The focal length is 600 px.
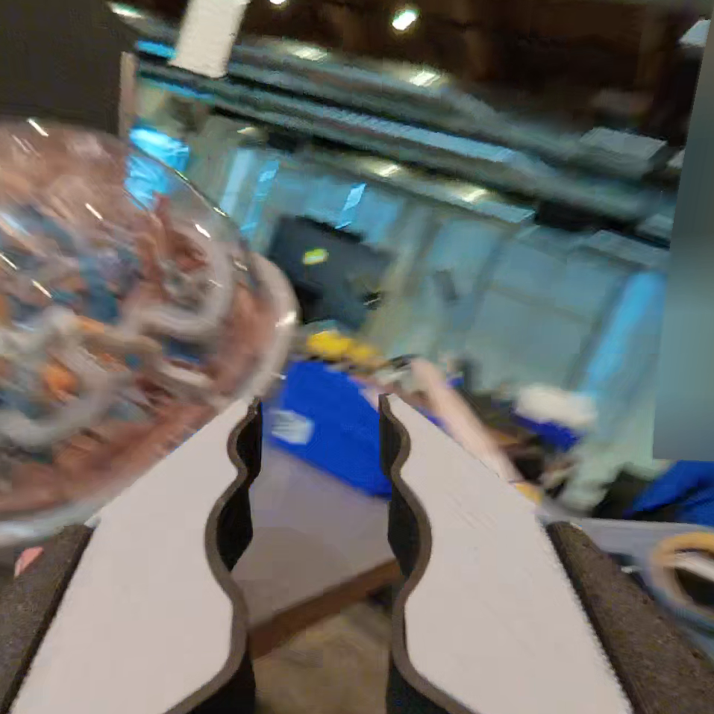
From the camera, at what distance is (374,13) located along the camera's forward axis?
5112 mm

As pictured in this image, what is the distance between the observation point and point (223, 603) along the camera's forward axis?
0.074 metres

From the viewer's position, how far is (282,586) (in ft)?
1.191

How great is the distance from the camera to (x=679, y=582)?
0.227 meters

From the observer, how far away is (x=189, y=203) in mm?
268

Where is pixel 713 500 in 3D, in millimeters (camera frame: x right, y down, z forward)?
(1280, 554, 2189)

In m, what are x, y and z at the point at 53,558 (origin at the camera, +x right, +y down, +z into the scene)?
(-0.045, 0.030, 0.081)

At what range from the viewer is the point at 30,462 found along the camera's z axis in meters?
0.214

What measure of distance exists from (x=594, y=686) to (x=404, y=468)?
0.158 feet

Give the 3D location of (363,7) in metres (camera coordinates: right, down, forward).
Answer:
(0.009, -2.512, 5.113)

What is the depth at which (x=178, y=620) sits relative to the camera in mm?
71

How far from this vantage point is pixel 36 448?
0.213 m

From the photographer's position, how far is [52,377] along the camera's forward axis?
21.6 centimetres
